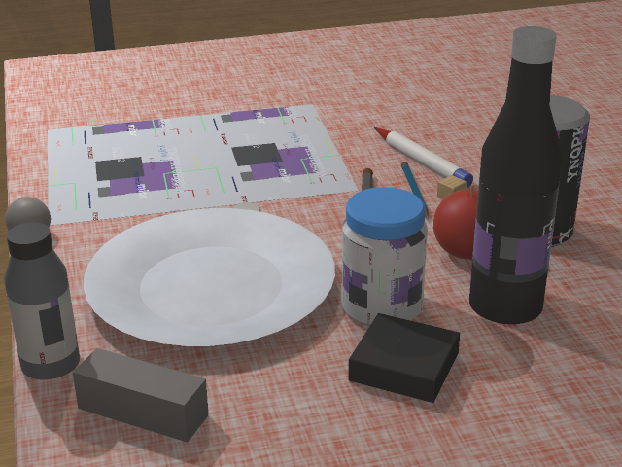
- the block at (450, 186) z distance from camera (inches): 39.1
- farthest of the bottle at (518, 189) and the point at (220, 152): point at (220, 152)
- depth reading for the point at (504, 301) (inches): 32.4
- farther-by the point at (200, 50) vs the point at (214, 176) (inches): 11.7
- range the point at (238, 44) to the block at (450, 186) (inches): 18.9
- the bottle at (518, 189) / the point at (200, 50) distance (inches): 26.7
